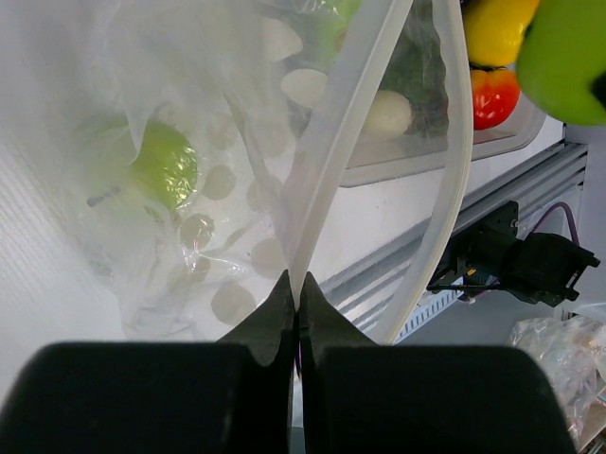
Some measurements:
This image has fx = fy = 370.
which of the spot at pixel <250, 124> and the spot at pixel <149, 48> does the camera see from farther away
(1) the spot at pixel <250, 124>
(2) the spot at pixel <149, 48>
1
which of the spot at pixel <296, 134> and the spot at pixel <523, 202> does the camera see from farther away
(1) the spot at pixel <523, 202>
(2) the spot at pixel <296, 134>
1
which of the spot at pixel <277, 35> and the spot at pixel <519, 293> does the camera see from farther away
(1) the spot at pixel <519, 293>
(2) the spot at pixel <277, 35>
1
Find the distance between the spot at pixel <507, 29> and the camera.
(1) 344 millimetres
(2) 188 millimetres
1
